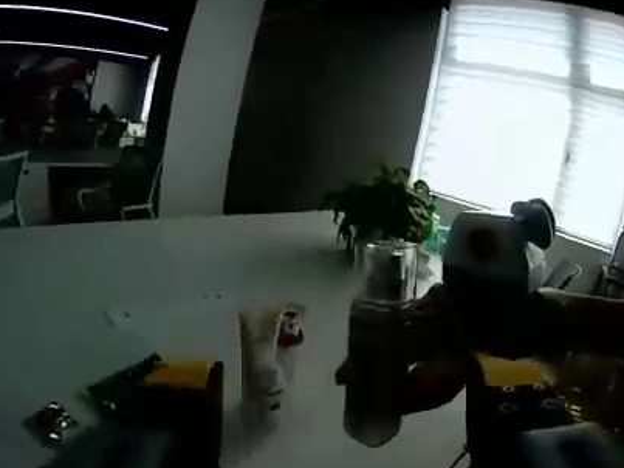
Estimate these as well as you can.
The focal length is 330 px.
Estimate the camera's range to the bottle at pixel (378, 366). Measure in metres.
It's 0.149 metres away.

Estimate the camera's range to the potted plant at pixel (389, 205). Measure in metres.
It's 1.099 metres away.

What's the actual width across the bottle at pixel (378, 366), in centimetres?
My estimate is 2.8 centimetres.

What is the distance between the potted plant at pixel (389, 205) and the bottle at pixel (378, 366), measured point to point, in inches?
Just about 37.9 inches.

